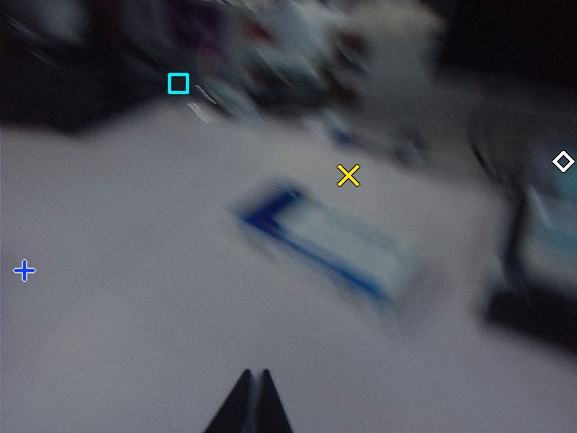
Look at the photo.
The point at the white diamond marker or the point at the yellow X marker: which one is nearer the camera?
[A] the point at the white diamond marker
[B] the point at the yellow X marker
A
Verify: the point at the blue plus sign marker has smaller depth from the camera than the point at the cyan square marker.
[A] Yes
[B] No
A
